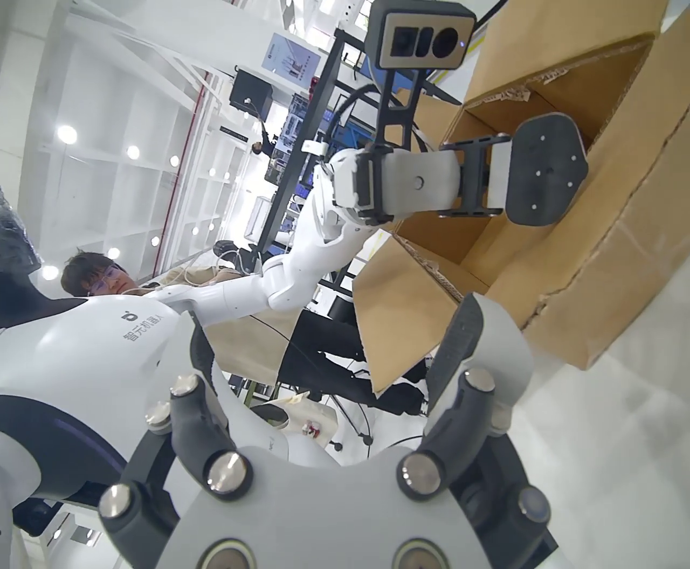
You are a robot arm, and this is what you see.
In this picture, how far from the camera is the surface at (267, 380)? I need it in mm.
around 1016 millimeters
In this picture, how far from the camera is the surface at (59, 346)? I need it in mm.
around 284 millimeters
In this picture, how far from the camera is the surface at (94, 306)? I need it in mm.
around 347 millimeters
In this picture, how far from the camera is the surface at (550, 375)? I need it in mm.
around 285 millimeters
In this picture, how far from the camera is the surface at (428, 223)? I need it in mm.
around 500 millimeters
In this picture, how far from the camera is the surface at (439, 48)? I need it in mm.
around 149 millimeters
